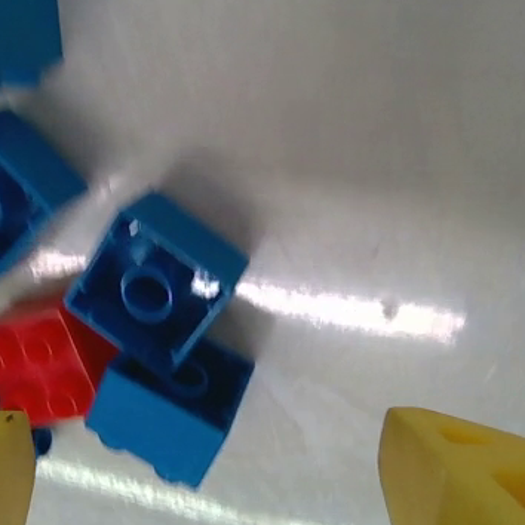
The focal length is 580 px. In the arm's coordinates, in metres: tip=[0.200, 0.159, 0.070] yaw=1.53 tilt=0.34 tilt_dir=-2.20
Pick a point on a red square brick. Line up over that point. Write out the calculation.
Red square brick: pixel (39, 359)
Going straight down, the gripper lands at: (270, 294)
Error right in the image ≈ -0.058 m
Error up in the image ≈ -0.017 m
Image right, in the arm's axes = (cos(yaw), sin(yaw)) = (cos(1.53), sin(1.53)) = (0.041, 0.999)
Image up, in the arm's axes = (-sin(yaw), cos(yaw)) = (-0.999, 0.041)
Move = error right * image right + error up * image up = -0.058 * (0.041, 0.999) + (-0.017) * (-0.999, 0.041) = (0.015, -0.059) m
New position = tip + move = (0.200, 0.159) + (0.015, -0.059) = (0.215, 0.100) m
Length of the move = sqrt(0.015^2 + (-0.059)^2) = 0.061 m
Lined up to begin with (within 0.02 m)? 0.061 >= 0.02, so no
